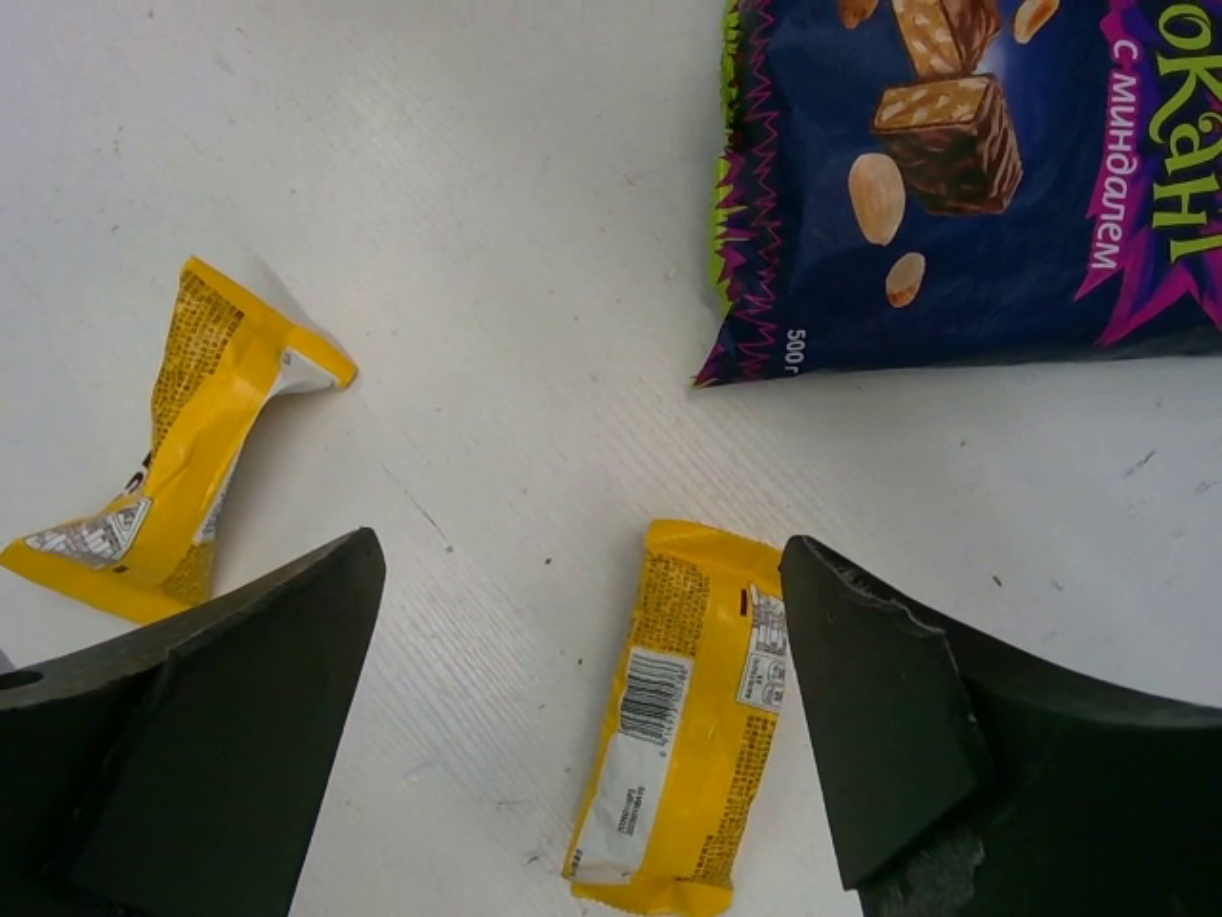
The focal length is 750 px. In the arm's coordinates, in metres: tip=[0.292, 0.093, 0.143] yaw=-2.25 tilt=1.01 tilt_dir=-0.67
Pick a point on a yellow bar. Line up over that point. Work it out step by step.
Yellow bar: at (697, 747)
Where the gripper would land: (598, 556)
Error right in the image ≈ 0.034 m
Error up in the image ≈ -0.063 m
Image right, in the arm's axes = (cos(yaw), sin(yaw)) = (cos(-2.25), sin(-2.25)) = (-0.628, -0.778)
Image up, in the arm's axes = (-sin(yaw), cos(yaw)) = (0.778, -0.628)
Move = error right × image right + error up × image up = 0.034 × (-0.628, -0.778) + (-0.063) × (0.778, -0.628) = (-0.070, 0.013) m
Target = tip + move = (0.292, 0.093) + (-0.070, 0.013) = (0.222, 0.106) m
Distance to move = √((-0.070)² + 0.013²) = 0.071 m
Lined up before the move (within 0.02 m)? 0.071 ≥ 0.02, so no
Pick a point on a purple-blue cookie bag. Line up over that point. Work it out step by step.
Purple-blue cookie bag: at (993, 172)
Where the gripper would land: (598, 556)
Error right in the image ≈ 0.120 m
Error up in the image ≈ 0.116 m
Image right, in the arm's axes = (cos(yaw), sin(yaw)) = (cos(-2.25), sin(-2.25)) = (-0.628, -0.778)
Image up, in the arm's axes = (-sin(yaw), cos(yaw)) = (0.778, -0.628)
Move = error right × image right + error up × image up = 0.120 × (-0.628, -0.778) + 0.116 × (0.778, -0.628) = (0.015, -0.166) m
Target = tip + move = (0.292, 0.093) + (0.015, -0.166) = (0.307, -0.073) m
Distance to move = √(0.015² + (-0.166)²) = 0.167 m
Lined up before the move (within 0.02 m)? 0.167 ≥ 0.02, so no
